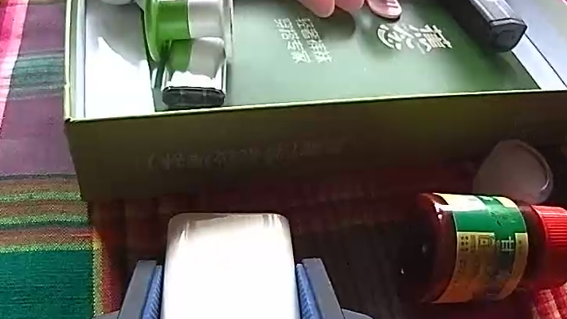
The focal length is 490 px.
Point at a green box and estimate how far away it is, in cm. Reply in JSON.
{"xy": [122, 132], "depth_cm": 12.7}
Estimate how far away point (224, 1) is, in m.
0.173
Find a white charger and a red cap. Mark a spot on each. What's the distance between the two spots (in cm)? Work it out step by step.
White charger: pixel (228, 301), depth: about 10.6 cm
Red cap: pixel (560, 254), depth: about 12.0 cm
Difference across the image: about 10.0 cm
Depth difference = 12.0 - 10.6 = 1.4 cm
Distance = sqrt(difference across the image^2 + depth difference^2) = sqrt(10.0^2 + 1.4^2) = 10.1 cm
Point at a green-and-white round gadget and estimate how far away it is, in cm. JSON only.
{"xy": [206, 9], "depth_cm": 17.1}
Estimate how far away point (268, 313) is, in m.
0.104
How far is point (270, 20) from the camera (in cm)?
21.8
